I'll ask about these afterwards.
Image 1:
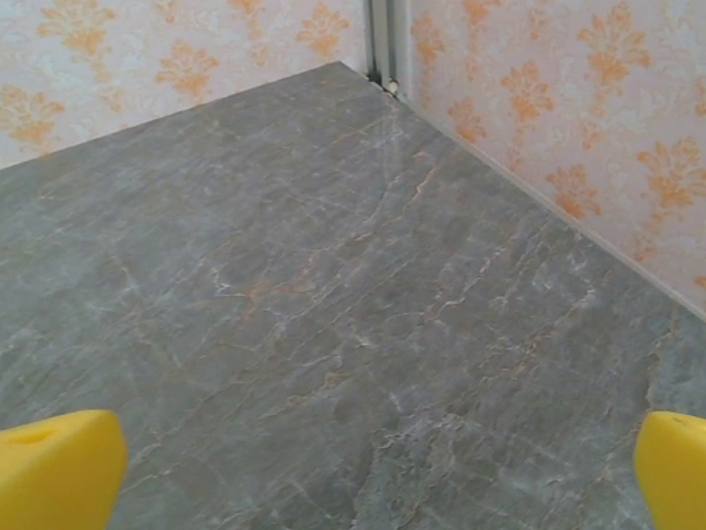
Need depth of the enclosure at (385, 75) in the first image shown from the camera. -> 556 mm
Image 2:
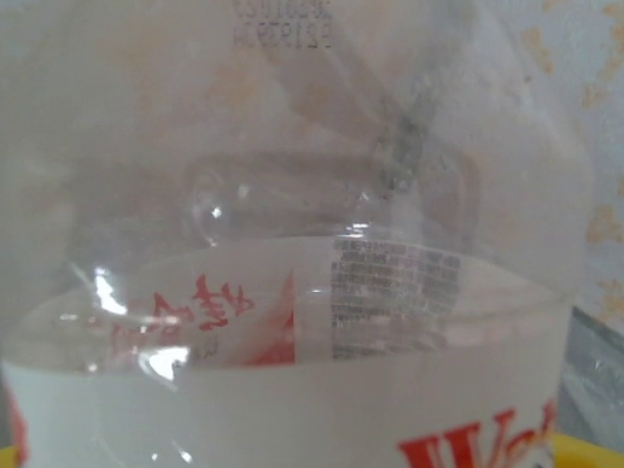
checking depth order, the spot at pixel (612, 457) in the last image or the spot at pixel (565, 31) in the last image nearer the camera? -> the spot at pixel (612, 457) in the last image
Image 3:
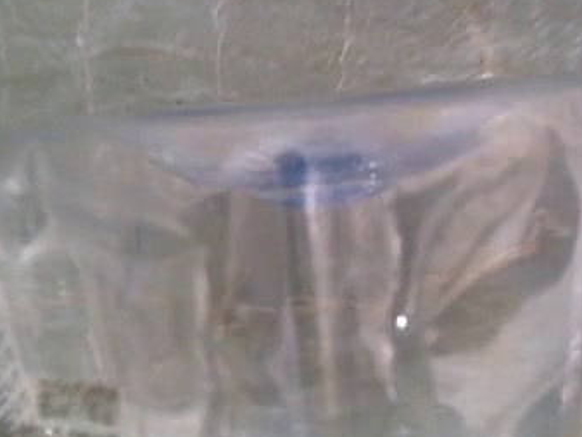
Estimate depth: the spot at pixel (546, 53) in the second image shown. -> 440 mm
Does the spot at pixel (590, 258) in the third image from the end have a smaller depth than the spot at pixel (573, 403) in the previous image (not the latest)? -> no
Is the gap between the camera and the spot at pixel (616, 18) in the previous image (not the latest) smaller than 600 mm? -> yes
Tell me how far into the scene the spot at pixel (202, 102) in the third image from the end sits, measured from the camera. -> 511 mm
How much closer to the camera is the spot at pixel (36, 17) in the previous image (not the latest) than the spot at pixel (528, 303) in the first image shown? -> 116 mm
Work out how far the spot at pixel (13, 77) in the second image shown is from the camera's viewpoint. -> 192 mm
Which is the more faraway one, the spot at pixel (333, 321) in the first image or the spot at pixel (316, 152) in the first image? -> the spot at pixel (316, 152) in the first image
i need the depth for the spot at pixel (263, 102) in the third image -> 124 mm
